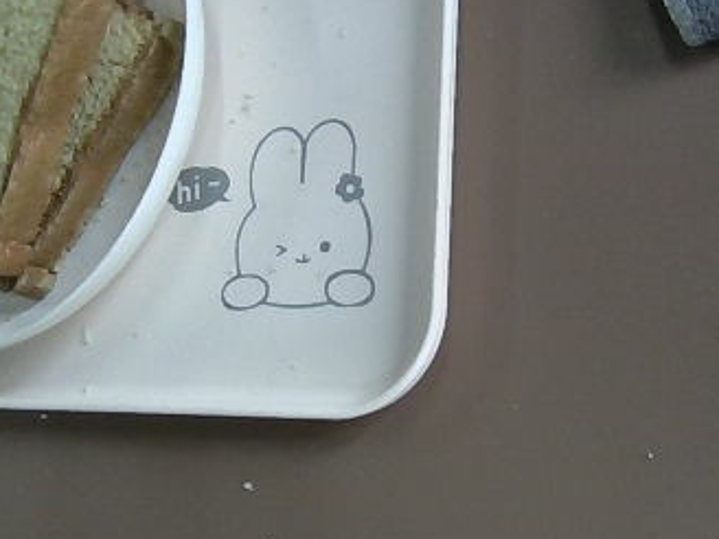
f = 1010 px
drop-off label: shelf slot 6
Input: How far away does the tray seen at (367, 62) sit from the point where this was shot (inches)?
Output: It's about 13.4 inches away.
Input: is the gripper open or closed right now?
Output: can't tell, no gripper clearly in view
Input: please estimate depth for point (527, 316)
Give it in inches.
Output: Its depth is about 11.7 inches.
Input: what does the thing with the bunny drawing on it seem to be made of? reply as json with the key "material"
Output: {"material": "plastic"}
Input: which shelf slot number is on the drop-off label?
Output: slot 6
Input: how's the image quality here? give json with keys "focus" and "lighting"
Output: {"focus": "a bit soft and grainy", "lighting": "fairly even and a little dull"}
